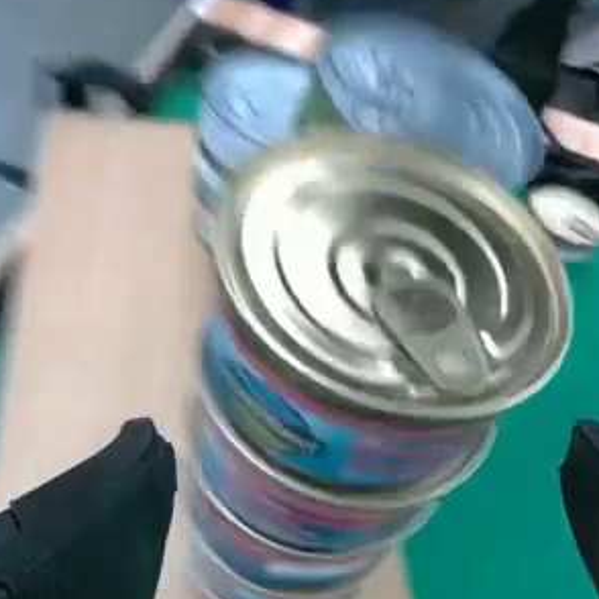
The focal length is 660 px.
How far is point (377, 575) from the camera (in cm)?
32.4
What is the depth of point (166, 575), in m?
0.305
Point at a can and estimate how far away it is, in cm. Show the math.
Position in the image: (388, 333)
Endpoints: (223, 294), (568, 339)
Apparent size = sqrt((568 - 223)**2 + (339 - 294)**2) = 348 px
Real size ~ 8.4 cm
Depth = focal length * real size / apparent size = 660 * 8.4 / 348 = 15.9 cm
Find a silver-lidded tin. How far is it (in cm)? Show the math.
Position in the image: (255, 82)
Endpoints: (204, 238), (266, 53)
Apparent size = sqrt((266 - 204)**2 + (238 - 53)**2) = 195 px
Real size ~ 11.4 cm
Depth = focal length * real size / apparent size = 660 * 11.4 / 195 = 38.6 cm
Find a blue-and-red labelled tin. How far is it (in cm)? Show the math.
Position in the image: (369, 455)
Endpoints: (205, 373), (448, 468)
Apparent size = sqrt((448 - 205)**2 + (468 - 373)**2) = 261 px
Real size ~ 6.7 cm
Depth = focal length * real size / apparent size = 660 * 6.7 / 261 = 16.9 cm
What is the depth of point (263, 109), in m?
0.362
